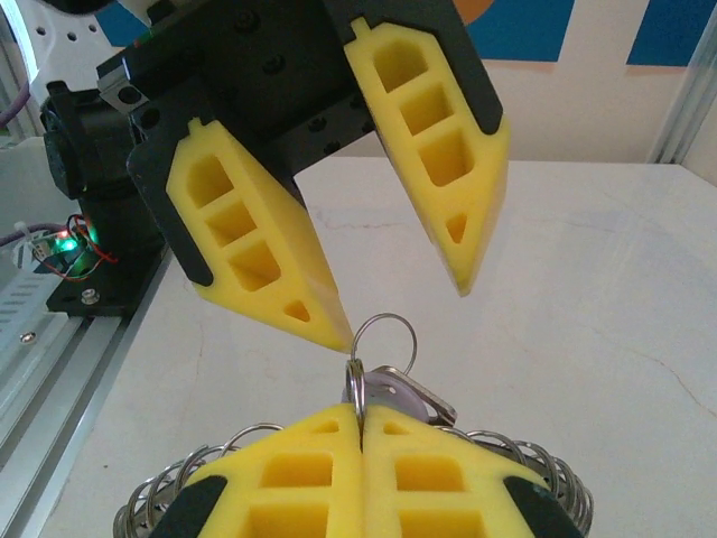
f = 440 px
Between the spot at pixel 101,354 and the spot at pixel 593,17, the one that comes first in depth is the spot at pixel 101,354.
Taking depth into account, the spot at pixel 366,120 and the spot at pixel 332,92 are 1.9cm apart.
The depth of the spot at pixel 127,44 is 59.3cm.
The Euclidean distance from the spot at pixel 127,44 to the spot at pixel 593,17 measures 64.6cm.
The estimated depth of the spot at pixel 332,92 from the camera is 13.9cm.
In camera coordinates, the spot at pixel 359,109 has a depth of 14.8cm.
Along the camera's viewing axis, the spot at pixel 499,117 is 9.6cm out.
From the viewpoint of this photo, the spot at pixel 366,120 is 15.4cm away.
